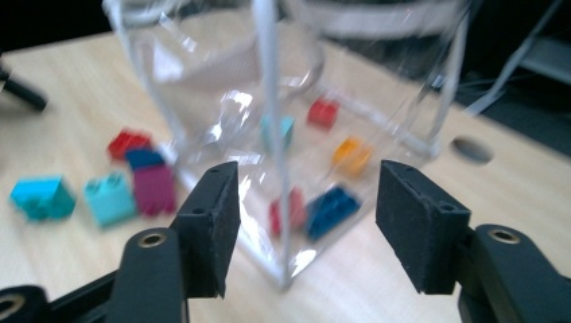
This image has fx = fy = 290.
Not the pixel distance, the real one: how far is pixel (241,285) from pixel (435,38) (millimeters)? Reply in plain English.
Between pixel (241,285) and pixel (435,38), the distance is 280 millimetres.
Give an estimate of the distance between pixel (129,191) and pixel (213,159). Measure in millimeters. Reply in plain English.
Pixel (129,191) and pixel (213,159) are 89 millimetres apart.
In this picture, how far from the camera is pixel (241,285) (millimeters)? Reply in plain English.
The distance from the camera to pixel (241,285) is 226 millimetres.
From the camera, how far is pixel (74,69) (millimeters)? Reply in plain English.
Pixel (74,69) appears at a camera distance of 418 millimetres.
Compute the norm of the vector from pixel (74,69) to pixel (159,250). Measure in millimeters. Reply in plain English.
The vector from pixel (74,69) to pixel (159,250) has a length of 476 millimetres.
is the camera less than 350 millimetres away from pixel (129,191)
Yes.
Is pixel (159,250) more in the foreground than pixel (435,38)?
Yes.
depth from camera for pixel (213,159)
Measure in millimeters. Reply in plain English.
In this image, the depth of pixel (213,159) is roughly 315 millimetres.
